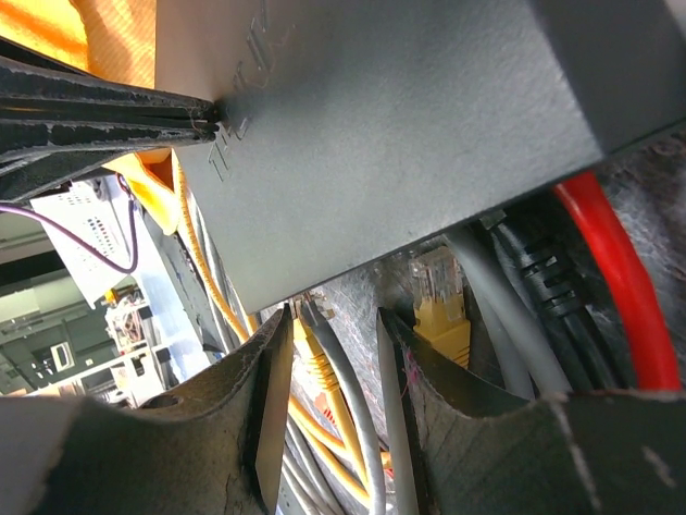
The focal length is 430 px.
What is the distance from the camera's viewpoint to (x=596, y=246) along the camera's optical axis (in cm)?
7.3

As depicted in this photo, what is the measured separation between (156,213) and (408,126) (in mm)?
417

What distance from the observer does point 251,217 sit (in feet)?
0.429

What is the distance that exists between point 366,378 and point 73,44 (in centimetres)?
19.6

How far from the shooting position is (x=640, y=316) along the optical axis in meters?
0.071

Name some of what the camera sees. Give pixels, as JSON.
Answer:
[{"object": "grey cable", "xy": [349, 401]}]

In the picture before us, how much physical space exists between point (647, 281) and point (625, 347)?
1.9cm

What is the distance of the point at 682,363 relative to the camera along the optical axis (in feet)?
0.249

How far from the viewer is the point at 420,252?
0.119 m

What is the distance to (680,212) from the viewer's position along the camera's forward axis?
0.069 m

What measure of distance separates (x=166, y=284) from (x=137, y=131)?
0.516 m

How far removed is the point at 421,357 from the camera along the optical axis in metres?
0.097

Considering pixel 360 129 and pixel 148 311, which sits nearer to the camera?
pixel 360 129

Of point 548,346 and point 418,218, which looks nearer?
point 418,218

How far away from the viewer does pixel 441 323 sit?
116mm

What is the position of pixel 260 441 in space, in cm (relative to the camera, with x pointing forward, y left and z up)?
(8.5, 1.7, -3.7)

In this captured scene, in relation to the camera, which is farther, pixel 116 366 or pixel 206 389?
pixel 116 366

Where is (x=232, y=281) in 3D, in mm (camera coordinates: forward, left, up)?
(180, 47, -10)
